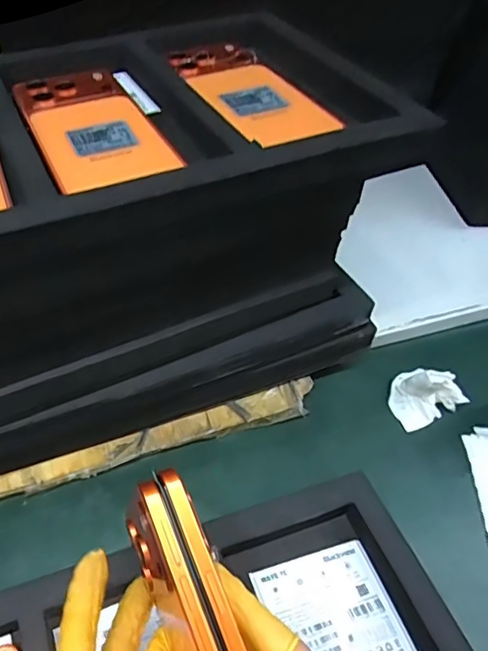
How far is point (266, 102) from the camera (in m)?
0.352
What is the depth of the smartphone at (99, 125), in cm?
33.3
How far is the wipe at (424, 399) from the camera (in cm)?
43.0
